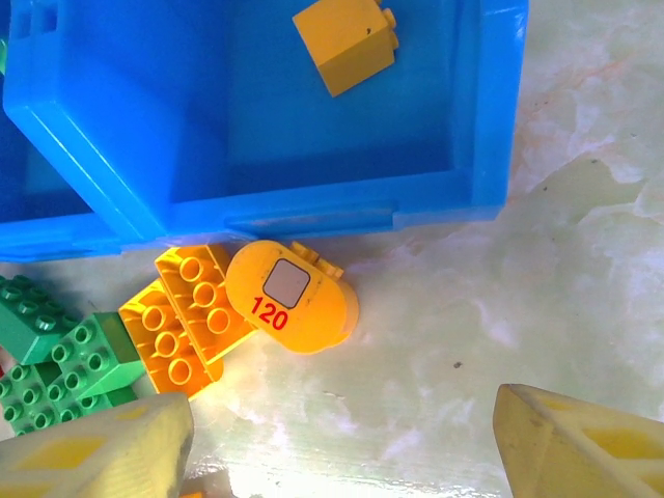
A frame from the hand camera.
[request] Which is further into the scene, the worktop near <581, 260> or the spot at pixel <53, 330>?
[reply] the spot at pixel <53, 330>
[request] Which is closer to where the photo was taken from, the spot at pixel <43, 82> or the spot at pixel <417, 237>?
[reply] the spot at pixel <43, 82>
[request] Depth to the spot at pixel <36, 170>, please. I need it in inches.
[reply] 10.7 inches
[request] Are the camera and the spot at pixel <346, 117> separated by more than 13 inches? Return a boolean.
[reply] false
